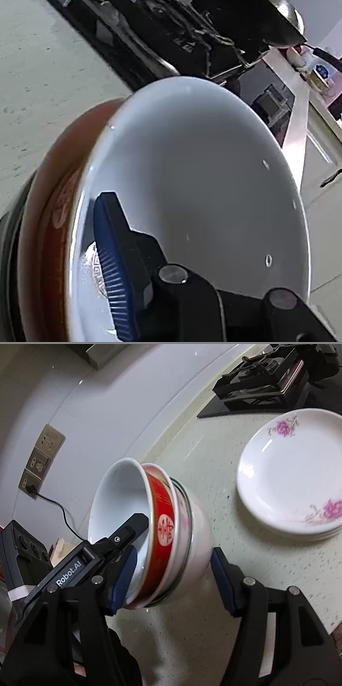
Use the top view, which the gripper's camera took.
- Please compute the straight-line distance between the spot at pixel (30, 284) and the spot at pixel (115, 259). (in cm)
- 2.2 cm
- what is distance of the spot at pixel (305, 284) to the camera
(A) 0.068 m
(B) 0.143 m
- B
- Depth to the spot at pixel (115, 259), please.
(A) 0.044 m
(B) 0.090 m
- B
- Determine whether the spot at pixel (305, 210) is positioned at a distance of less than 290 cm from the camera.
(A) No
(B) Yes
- B
